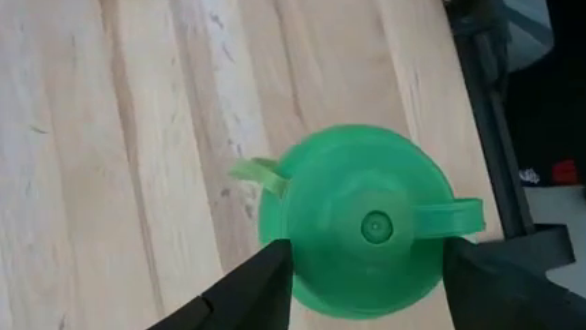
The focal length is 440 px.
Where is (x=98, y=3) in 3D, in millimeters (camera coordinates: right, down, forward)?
(-132, -110, 314)

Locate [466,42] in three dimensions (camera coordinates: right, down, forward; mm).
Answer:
(117, -82, 291)

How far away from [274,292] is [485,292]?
0.130ft

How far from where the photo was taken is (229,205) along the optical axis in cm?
29.0

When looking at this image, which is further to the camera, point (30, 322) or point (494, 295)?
point (30, 322)

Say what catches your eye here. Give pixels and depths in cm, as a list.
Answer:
- green bottle [356,222]: 10.0 cm

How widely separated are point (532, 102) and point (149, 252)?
17.54 inches

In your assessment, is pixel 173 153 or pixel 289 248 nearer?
pixel 289 248

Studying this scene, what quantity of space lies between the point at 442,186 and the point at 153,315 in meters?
0.237

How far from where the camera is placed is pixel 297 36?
11.82 inches

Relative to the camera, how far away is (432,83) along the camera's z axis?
0.289m

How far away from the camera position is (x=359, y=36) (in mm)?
297

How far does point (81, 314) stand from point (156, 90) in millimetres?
152

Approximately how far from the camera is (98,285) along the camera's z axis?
0.290m

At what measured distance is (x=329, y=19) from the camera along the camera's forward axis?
0.983ft

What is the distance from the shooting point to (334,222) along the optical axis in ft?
0.334

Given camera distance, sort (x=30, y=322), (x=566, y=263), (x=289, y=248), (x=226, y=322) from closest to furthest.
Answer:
(x=226, y=322)
(x=289, y=248)
(x=566, y=263)
(x=30, y=322)

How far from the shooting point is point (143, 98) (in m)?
0.303
